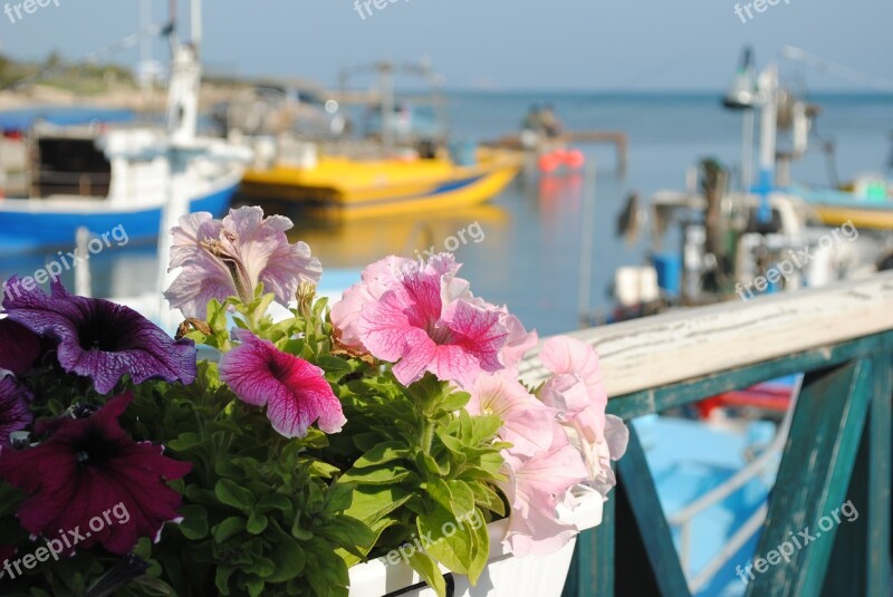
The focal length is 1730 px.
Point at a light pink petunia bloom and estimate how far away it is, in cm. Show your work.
Position in the image: (236, 259)
Edge pixels: (170, 267), (317, 259)
Size in the image = sqrt((317 - 170)^2 + (267 - 259)^2) = 147 px
True size ≈ 7.5 cm
Distance = focal length * true size / size in the image = 1730 * 7.5 / 147 = 88.3 cm
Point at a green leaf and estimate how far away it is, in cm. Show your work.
Position in the image: (455, 540)
Edge pixels: (420, 514), (486, 565)
Size in the image = sqrt((486 - 420)^2 + (565 - 514)^2) = 83 px
True size ≈ 4.1 cm
Distance = focal length * true size / size in the image = 1730 * 4.1 / 83 = 85.5 cm
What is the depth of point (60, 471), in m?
0.84
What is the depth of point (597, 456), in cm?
89.1
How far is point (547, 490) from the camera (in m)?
0.88
